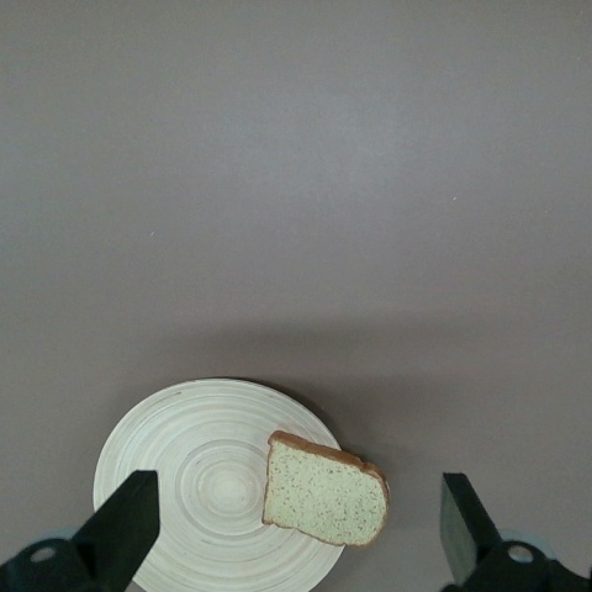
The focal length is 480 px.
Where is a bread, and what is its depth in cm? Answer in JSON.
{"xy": [323, 493], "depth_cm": 52.7}
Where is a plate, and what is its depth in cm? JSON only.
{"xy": [200, 432], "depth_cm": 55.8}
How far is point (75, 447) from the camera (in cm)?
57.9
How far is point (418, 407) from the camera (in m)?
0.565
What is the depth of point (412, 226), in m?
0.530
